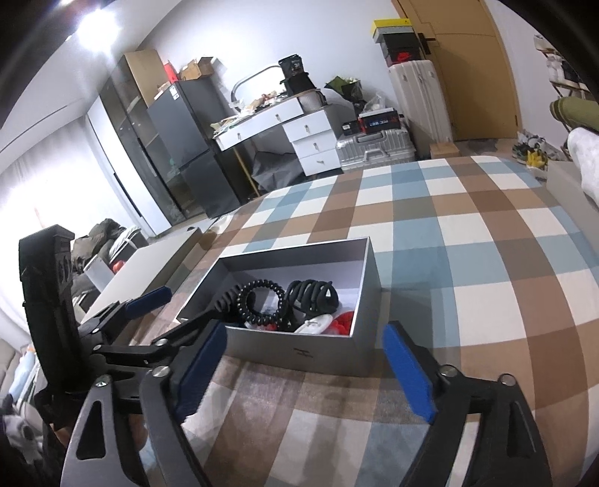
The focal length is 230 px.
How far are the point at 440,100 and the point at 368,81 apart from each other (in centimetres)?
67.4

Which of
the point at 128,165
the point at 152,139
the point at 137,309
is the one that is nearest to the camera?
the point at 137,309

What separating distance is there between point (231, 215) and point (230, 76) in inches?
81.94

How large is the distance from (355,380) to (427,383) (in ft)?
0.383

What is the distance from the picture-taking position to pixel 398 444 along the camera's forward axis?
0.110 meters

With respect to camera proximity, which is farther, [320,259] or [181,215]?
[181,215]

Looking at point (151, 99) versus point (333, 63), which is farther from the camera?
point (151, 99)

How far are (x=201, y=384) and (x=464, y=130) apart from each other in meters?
2.289

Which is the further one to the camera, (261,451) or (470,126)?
(470,126)

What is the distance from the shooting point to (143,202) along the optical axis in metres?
2.500

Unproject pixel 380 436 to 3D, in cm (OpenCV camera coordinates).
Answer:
(5.1, 12.2, 11.9)

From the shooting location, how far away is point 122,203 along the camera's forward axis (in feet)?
8.195

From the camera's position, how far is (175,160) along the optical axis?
1.866 m

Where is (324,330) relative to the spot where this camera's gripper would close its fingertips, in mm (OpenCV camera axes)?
(15, 26, 68)

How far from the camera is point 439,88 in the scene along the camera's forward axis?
3.177ft

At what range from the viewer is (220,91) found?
1.774 meters

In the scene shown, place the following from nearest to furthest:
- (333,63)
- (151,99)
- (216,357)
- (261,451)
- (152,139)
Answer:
(216,357)
(261,451)
(333,63)
(151,99)
(152,139)

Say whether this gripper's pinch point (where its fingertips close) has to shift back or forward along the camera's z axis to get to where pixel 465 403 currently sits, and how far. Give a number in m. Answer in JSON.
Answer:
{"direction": "back", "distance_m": 0.083}

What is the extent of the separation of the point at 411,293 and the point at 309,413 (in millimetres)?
142

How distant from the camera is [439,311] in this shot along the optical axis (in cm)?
17.7

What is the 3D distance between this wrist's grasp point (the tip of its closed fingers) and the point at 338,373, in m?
0.071

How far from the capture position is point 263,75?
153.2 cm

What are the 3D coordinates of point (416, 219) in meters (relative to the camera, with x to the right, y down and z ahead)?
(0.151, -0.056, 0.287)

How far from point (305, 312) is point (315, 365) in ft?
0.159

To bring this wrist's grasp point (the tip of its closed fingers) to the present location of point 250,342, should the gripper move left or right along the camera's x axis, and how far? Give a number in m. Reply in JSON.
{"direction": "left", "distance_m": 0.046}

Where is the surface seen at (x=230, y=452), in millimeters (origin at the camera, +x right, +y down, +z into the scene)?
(-65, 165, 139)

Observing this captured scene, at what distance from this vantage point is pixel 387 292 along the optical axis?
0.718 ft
